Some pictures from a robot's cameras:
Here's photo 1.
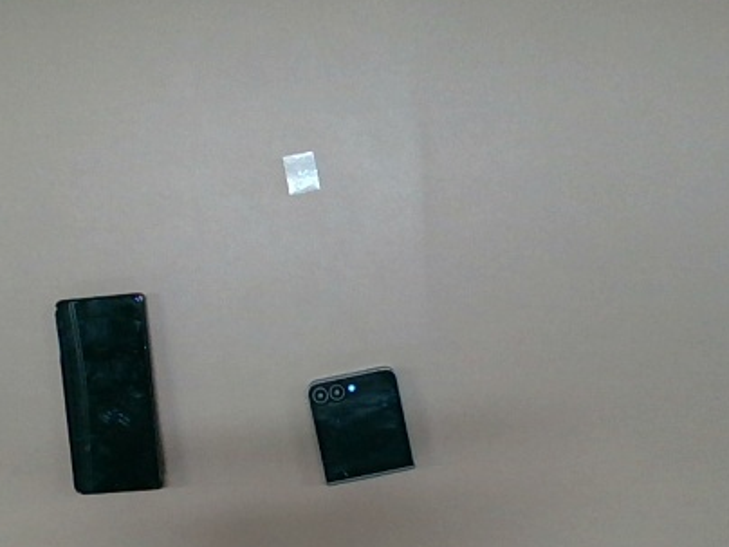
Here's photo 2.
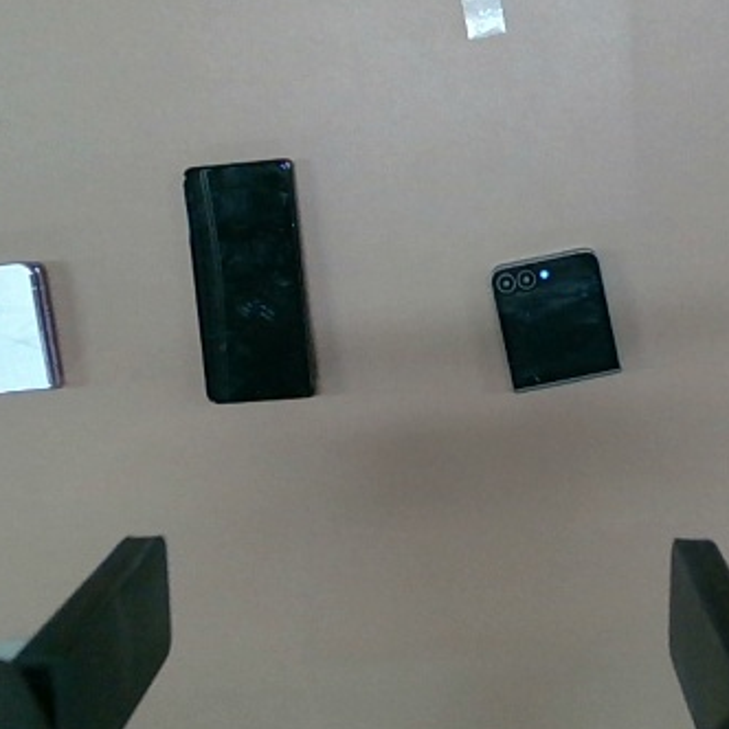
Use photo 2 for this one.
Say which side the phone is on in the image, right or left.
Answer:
left
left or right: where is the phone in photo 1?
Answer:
left
